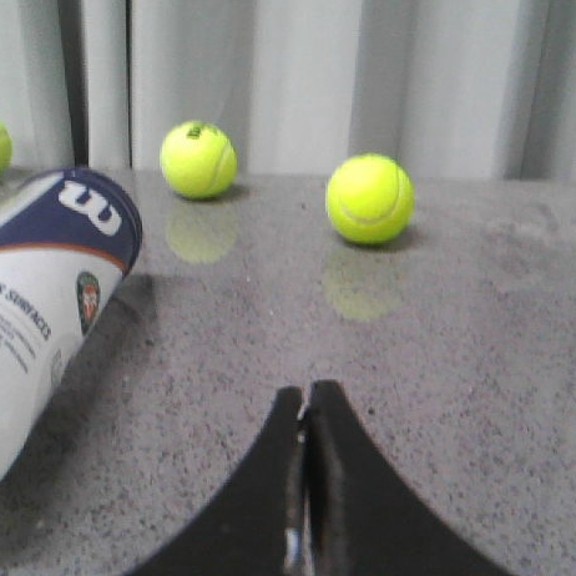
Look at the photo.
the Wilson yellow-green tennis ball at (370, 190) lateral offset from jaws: 4.0 cm to the right
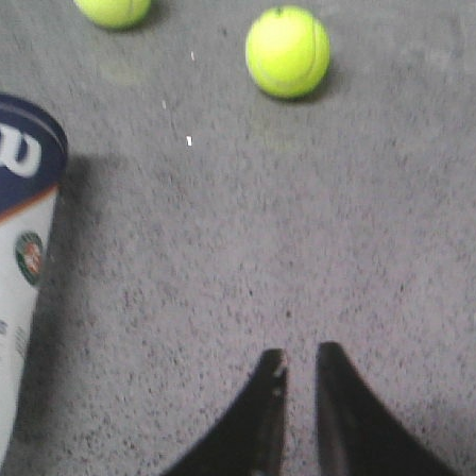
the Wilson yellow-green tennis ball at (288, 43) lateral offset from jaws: 1.4 cm to the left
